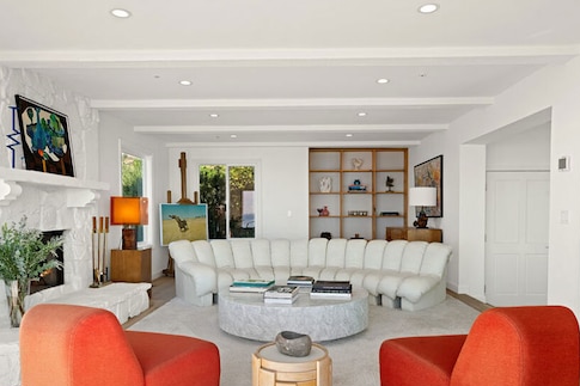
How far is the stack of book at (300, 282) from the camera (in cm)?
478.9
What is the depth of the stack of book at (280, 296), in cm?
407.4
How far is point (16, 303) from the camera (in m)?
3.512
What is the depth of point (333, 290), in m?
4.254
